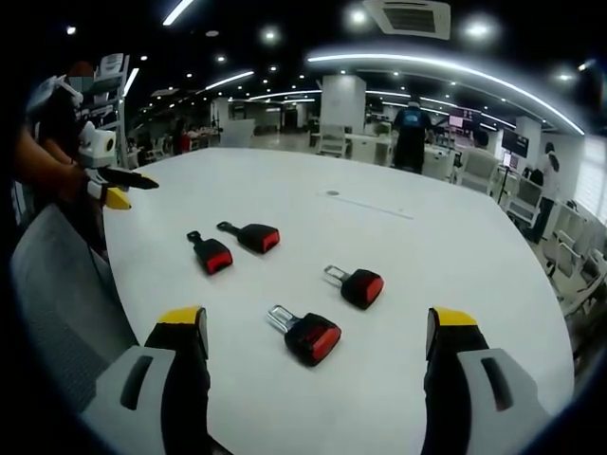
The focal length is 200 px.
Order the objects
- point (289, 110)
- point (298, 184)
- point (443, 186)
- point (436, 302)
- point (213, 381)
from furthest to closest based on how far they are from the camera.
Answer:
point (289, 110)
point (443, 186)
point (298, 184)
point (436, 302)
point (213, 381)

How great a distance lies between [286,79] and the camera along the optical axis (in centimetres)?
427.9

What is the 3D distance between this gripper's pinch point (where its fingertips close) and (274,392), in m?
0.12

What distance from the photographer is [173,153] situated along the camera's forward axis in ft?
11.98

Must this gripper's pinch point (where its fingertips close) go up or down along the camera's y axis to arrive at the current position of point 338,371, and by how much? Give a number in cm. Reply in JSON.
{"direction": "down", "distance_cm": 9.8}

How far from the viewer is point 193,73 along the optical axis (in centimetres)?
335.2

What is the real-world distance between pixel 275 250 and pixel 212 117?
225.39 inches

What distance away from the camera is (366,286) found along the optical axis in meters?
0.26

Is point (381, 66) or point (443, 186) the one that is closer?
point (443, 186)

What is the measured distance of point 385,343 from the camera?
0.20 metres

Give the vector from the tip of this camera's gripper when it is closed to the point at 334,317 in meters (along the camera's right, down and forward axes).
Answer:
(0.029, 0.061, 0.119)

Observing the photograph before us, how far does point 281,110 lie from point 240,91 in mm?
1408

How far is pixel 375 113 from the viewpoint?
15.144 feet

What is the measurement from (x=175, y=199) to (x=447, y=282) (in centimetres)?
80.6

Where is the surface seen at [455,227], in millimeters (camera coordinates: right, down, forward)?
(452, 10, 502)

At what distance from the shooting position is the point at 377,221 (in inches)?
19.95

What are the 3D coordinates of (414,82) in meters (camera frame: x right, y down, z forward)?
(2.441, -3.282, 3.299)

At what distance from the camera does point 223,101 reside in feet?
14.74

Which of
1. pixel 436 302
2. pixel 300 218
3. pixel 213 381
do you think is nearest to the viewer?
pixel 213 381

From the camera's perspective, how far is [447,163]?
2.27 metres

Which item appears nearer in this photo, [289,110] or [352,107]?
[352,107]

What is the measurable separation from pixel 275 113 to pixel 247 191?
556.4 centimetres

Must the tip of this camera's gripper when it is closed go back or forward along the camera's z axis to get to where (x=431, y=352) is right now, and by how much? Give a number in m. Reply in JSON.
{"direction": "back", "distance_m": 0.057}

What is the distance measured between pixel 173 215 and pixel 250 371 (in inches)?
19.26

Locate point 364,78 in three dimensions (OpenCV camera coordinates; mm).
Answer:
(1311, -3476, 3703)

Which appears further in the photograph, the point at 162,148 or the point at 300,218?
the point at 162,148

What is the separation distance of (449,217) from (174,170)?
1398mm
